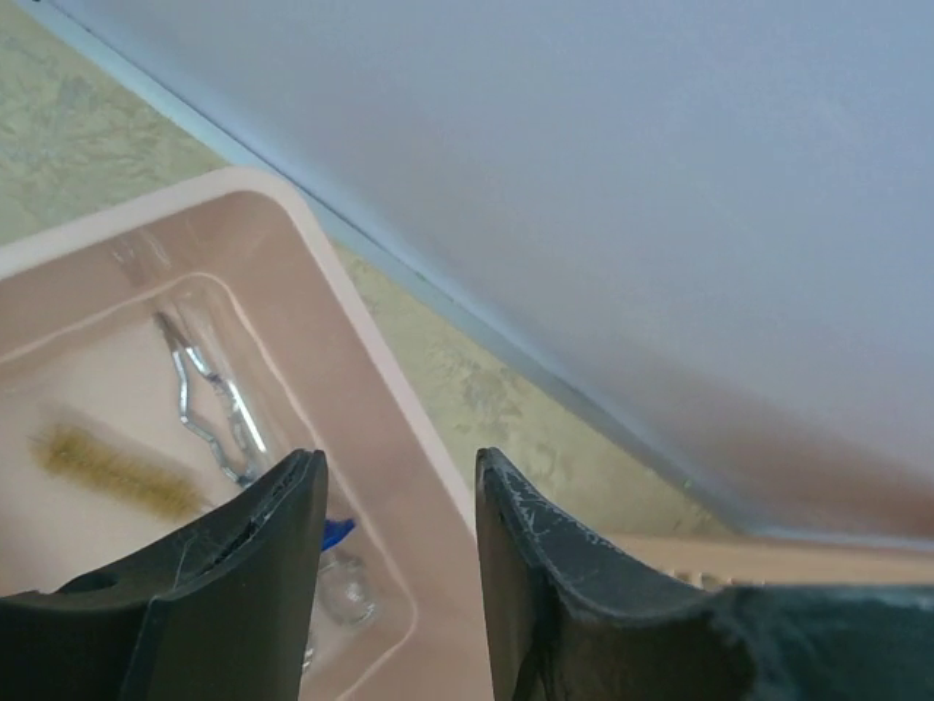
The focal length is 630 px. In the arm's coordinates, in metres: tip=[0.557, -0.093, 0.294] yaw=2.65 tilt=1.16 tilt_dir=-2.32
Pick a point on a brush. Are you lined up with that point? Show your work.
Brush: pixel (76, 459)
Where the gripper would land if lowered vertically: (183, 497)
Offset right in the image ~ -0.059 m
Offset up in the image ~ 0.019 m
Image right, in the arm's axes = (cos(yaw), sin(yaw)) = (cos(2.65), sin(2.65)) = (-0.882, 0.472)
Image up, in the arm's axes = (-sin(yaw), cos(yaw)) = (-0.472, -0.882)
Move = offset right * image right + offset up * image up = -0.059 * (-0.882, 0.472) + 0.019 * (-0.472, -0.882) = (0.043, -0.045) m
Target = tip + move = (0.557, -0.093) + (0.043, -0.045) = (0.600, -0.138) m
Distance to move = sqrt(0.043**2 + (-0.045)**2) = 0.062 m
Lined up (within 0.02 m)? 0.062 >= 0.02, so no
